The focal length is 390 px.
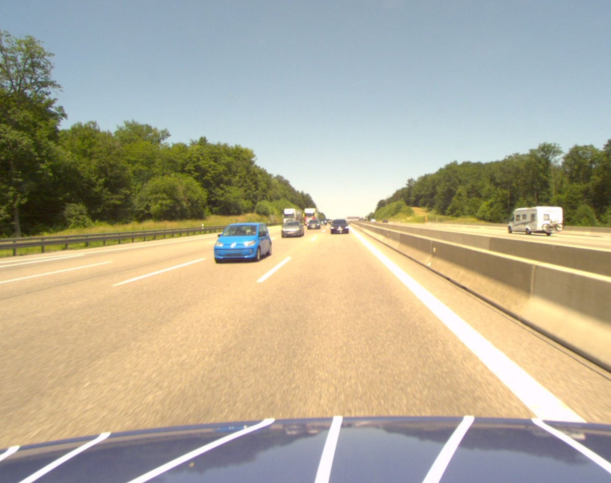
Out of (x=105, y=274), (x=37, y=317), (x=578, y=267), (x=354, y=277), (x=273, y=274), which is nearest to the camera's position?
(x=578, y=267)

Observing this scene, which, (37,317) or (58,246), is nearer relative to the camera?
(37,317)

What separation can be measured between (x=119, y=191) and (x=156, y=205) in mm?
12058

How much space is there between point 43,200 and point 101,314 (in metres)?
53.7

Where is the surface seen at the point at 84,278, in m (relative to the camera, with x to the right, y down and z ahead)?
(-6.68, 1.12, 12.62)

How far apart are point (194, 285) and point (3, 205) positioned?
47.6 m

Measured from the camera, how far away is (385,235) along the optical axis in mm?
22392

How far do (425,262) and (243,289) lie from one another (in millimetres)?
5441

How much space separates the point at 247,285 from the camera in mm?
10124

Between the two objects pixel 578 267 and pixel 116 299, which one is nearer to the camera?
pixel 578 267

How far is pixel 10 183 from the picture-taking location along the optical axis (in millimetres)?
46813

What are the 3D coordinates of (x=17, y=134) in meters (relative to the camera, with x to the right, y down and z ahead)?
(-31.31, -11.81, 44.98)

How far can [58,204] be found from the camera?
54002 mm

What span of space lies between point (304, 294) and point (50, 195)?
57.2 m

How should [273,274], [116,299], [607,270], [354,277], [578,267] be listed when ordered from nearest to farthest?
[607,270] < [578,267] < [116,299] < [354,277] < [273,274]

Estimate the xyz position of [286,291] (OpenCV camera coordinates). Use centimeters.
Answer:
(-38, 114, 900)

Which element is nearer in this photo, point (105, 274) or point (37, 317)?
point (37, 317)

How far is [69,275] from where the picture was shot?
1359 centimetres

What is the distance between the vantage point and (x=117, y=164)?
62982 mm

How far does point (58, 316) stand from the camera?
303 inches

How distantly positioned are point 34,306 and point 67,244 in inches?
786

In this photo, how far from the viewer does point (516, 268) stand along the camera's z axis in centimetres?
931

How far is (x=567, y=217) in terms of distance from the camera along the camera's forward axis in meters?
29.9
